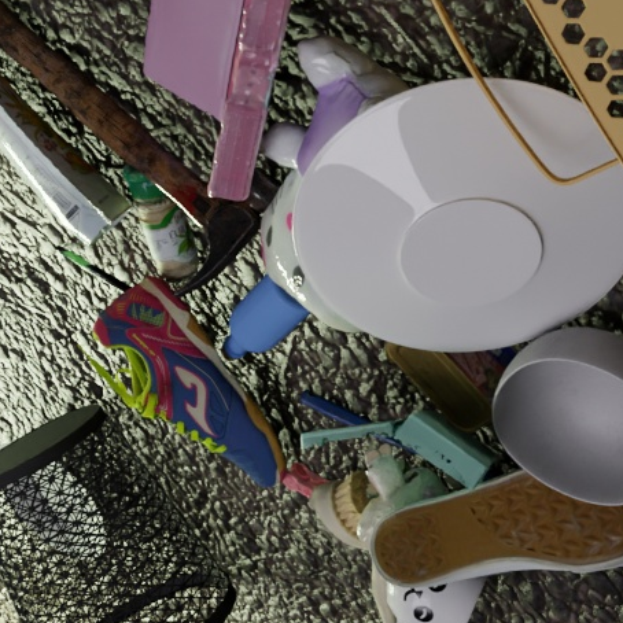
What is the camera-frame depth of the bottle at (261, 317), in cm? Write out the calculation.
Opposite edges: (287, 293), (228, 358)
Physical span parallel to the image plane ~ 7.4 cm
Apparent span = sqrt((287 - 228)**2 + (358 - 293)**2) = 88 px
Focal length ~ 1260 px
Distance from the camera = focal length * physical span / apparent span = 1260 * 7.4 / 88 = 106.0 cm
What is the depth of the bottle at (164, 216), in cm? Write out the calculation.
Opposite edges: (128, 165), (174, 281)
Physical span parallel to the image plane ~ 10.5 cm
Apparent span = sqrt((174 - 128)**2 + (281 - 165)**2) = 125 px
Distance from the camera = focal length * physical span / apparent span = 1260 * 10.5 / 125 = 105.8 cm
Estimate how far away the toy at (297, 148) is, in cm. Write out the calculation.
Opposite edges: (349, 45), (298, 303)
Physical span parallel to the image plane ~ 18.7 cm
Apparent span = sqrt((349 - 298)**2 + (303 - 45)**2) = 263 px
Distance from the camera = focal length * physical span / apparent span = 1260 * 18.7 / 263 = 89.6 cm
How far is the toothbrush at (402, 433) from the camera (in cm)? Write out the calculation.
Opposite edges: (303, 404), (490, 451)
Physical span parallel to the image plane ~ 16.3 cm
Apparent span = sqrt((490 - 303)**2 + (451 - 404)**2) = 193 px
Distance from the camera = focal length * physical span / apparent span = 1260 * 16.3 / 193 = 106.4 cm
